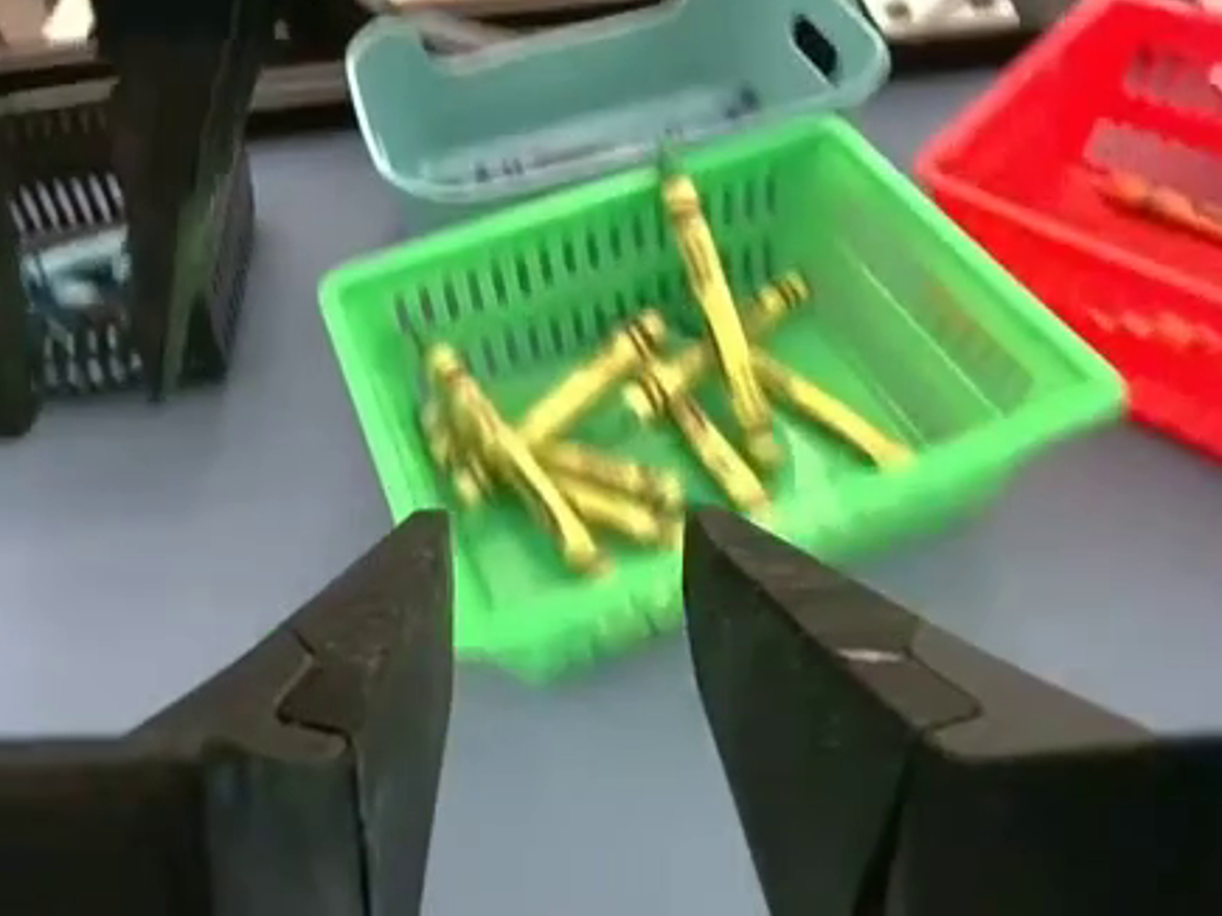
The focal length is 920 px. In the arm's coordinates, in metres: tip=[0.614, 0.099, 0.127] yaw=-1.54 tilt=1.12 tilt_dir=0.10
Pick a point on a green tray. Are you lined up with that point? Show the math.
Green tray: at (987, 369)
Spot straight below the gripper: (607, 868)
Gap right in the image ≈ 0.100 m
Gap up in the image ≈ 0.093 m
Image right, in the arm's axes = (cos(yaw), sin(yaw)) = (cos(-1.54), sin(-1.54)) = (0.031, -1.000)
Image up, in the arm's axes = (-sin(yaw), cos(yaw)) = (1.000, 0.031)
Move = gap right × image right + gap up × image up = 0.100 × (0.031, -1.000) + 0.093 × (1.000, 0.031) = (0.096, -0.097) m
Target = tip + move = (0.614, 0.099) + (0.096, -0.097) = (0.710, 0.002) m
Distance to move = √(0.096² + (-0.097)²) = 0.136 m
Lined up (within 0.02 m)? 0.136 ≥ 0.02, so no
